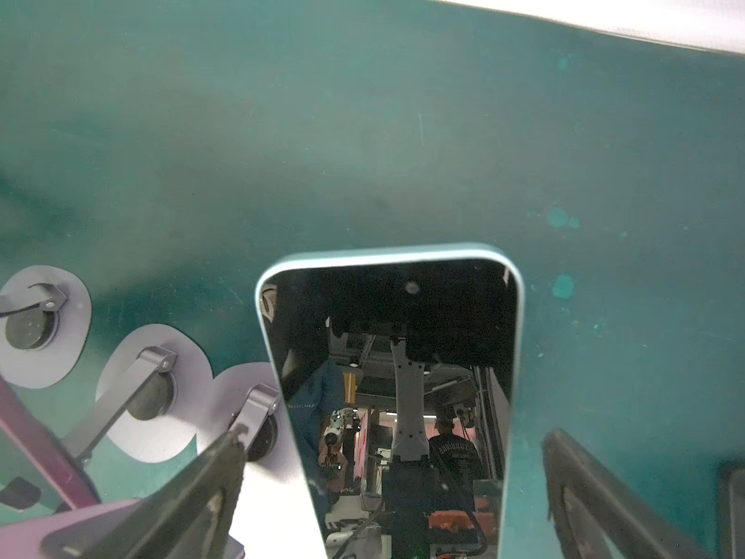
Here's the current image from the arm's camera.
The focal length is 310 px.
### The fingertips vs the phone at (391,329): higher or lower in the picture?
Lower.

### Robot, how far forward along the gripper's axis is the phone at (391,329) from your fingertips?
1.0 centimeters.

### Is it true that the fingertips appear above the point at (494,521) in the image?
Yes.

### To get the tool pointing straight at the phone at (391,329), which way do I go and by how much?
0.1 centimeters right; 3.4 centimeters up.

